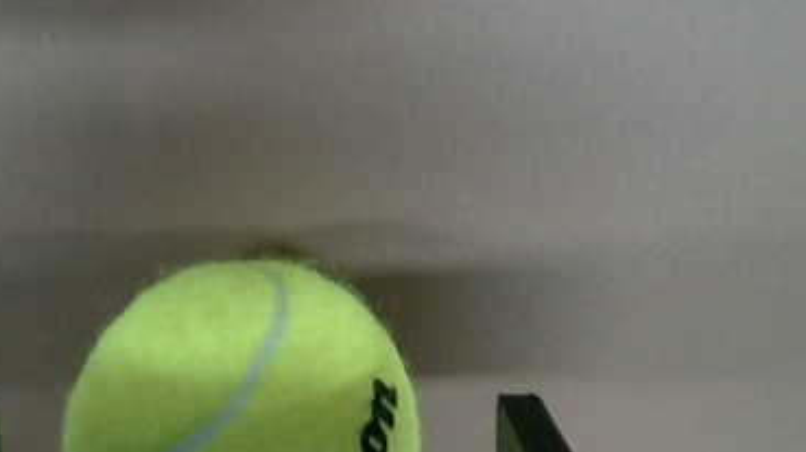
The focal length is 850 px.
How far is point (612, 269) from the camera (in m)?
0.193
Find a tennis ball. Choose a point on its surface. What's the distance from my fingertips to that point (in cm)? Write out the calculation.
Where the fingertips would meet: at (248, 413), depth ≈ 16.4 cm
Tennis ball: at (243, 429), depth ≈ 14.0 cm
Forward = object depth − fingertip depth = 14.0 − 16.4 = -2.4 cm
Right of the fingertips ≈ 0.1 cm
Down from the fingertips ≈ -0.6 cm
Total distance = √(forward² + right² + down²) = √((-2.4)² + 0.1² + (-0.6)²) = 2.5 cm
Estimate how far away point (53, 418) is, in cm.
20.1
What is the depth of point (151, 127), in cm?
18.5
